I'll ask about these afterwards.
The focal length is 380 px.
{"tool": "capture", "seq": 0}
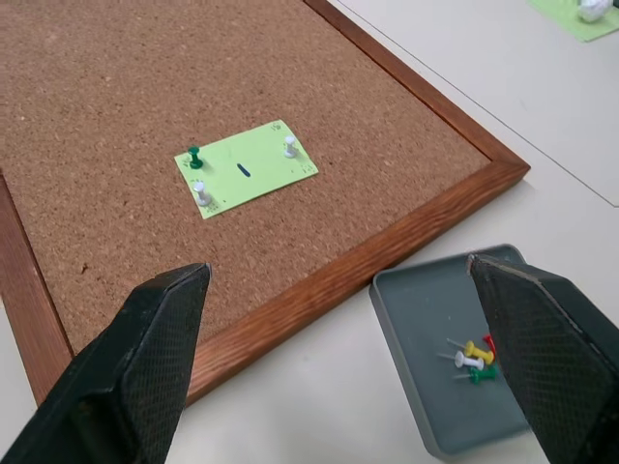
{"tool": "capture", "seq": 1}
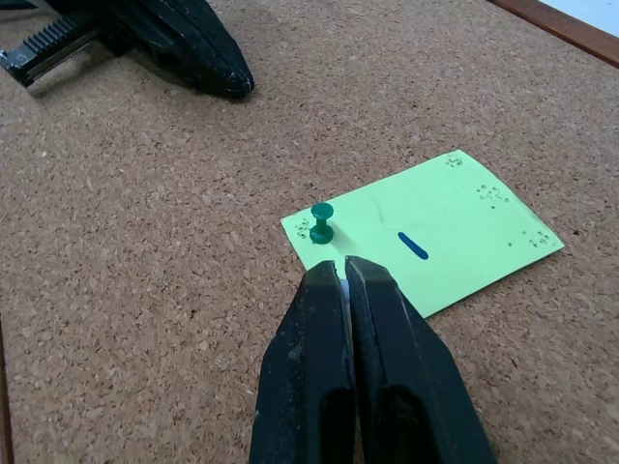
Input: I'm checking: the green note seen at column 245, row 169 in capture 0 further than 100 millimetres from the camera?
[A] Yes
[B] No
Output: [A] Yes
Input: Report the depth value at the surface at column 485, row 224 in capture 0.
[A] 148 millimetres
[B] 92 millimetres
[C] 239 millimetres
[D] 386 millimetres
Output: [C] 239 millimetres
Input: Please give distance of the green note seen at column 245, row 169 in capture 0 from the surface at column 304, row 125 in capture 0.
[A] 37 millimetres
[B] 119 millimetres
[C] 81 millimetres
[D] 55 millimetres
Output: [D] 55 millimetres
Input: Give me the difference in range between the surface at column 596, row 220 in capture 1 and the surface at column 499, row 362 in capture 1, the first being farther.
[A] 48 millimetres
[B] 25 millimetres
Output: [B] 25 millimetres
